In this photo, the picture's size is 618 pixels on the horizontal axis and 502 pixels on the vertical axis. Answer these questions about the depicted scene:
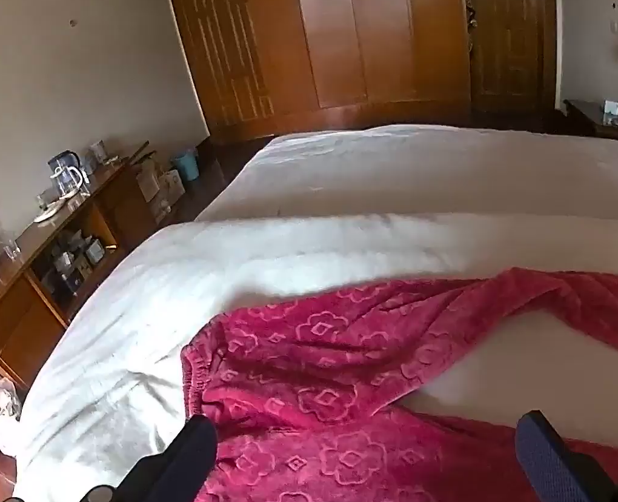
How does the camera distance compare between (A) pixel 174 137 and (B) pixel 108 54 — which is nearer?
(B) pixel 108 54

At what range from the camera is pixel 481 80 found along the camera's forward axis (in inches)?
126.04

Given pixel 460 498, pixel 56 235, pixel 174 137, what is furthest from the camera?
pixel 174 137

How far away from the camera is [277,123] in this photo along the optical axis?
3784 millimetres

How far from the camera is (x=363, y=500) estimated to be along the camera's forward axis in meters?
0.404

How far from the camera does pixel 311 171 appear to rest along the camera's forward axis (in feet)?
4.988

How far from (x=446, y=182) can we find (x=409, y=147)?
14.45 inches

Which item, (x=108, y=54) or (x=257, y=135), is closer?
(x=108, y=54)

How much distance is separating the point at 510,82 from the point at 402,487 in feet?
12.620

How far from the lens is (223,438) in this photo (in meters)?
0.536

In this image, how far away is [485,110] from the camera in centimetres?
337.0

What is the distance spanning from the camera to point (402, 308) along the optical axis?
596 millimetres

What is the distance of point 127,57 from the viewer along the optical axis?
120.36 inches

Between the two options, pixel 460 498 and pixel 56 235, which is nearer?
pixel 460 498

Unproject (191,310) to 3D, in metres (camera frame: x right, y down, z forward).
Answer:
(-0.257, 0.120, 0.779)

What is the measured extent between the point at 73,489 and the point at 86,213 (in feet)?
7.718

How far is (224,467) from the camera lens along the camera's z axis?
490mm

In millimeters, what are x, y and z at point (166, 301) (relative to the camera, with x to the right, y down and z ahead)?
(-330, 104, 815)

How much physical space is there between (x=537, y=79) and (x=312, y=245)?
11.465 feet

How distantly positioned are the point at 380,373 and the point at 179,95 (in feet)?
13.532

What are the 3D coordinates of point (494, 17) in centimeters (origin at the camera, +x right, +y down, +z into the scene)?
(159.4, -231.0, 273.9)

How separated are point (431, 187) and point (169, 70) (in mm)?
3582

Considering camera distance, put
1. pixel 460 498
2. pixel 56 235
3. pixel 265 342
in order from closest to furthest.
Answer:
pixel 460 498
pixel 265 342
pixel 56 235
